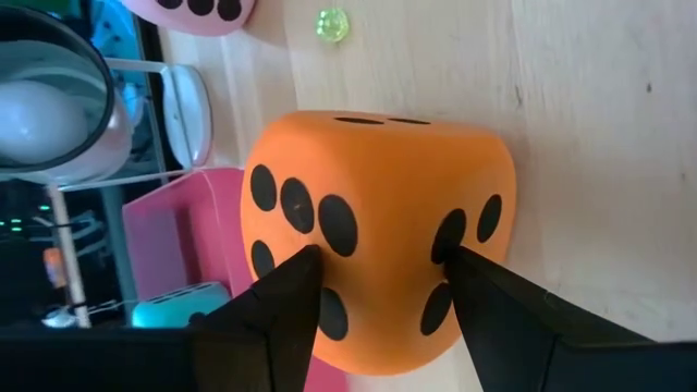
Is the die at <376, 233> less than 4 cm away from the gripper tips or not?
Yes
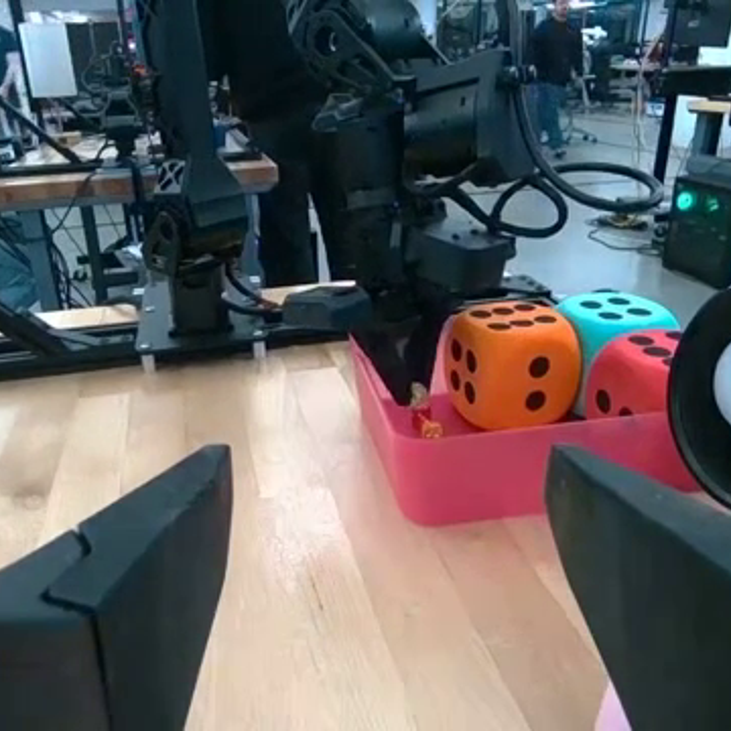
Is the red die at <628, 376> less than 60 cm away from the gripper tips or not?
Yes
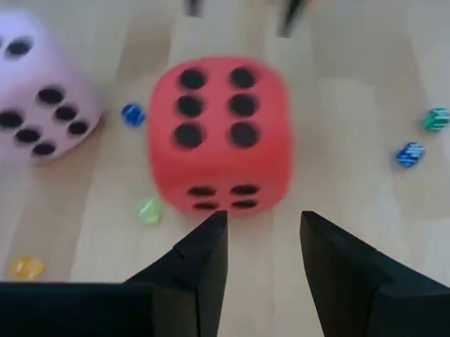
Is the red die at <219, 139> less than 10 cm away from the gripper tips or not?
Yes
